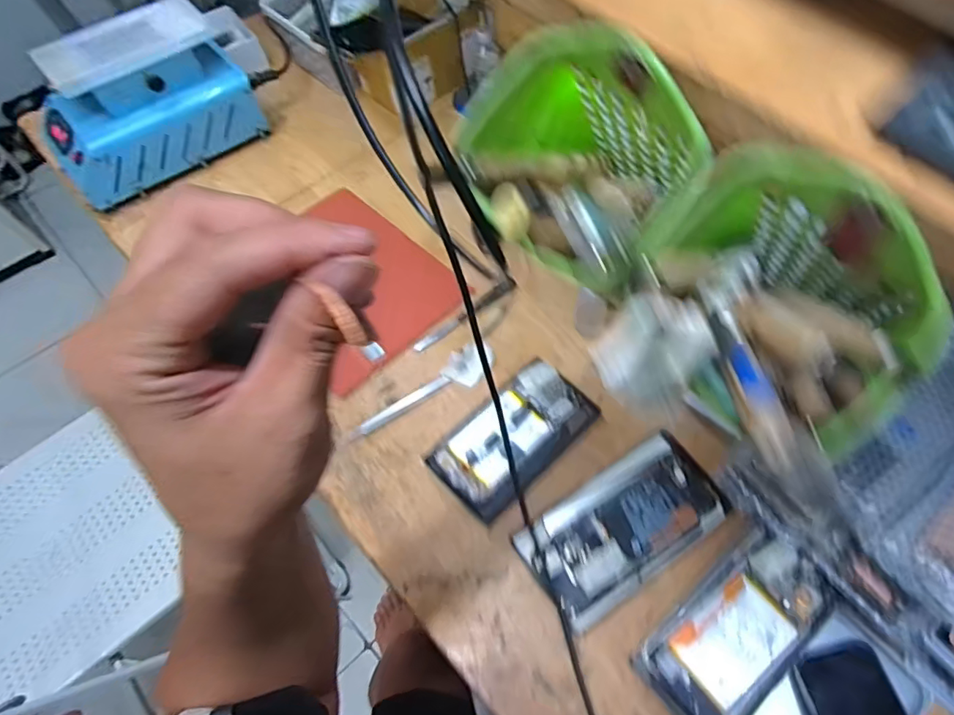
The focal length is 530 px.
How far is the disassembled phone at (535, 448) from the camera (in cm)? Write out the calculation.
Edges: (453, 494), (570, 382)
Physical size across the line of sight ≈ 17.2 cm
Size in the image = √((570 - 453)² + (494 - 382)²) = 162 px
Depth = focal length × physical size / size in the image = 530 × 17.2 / 162 = 56.3 cm
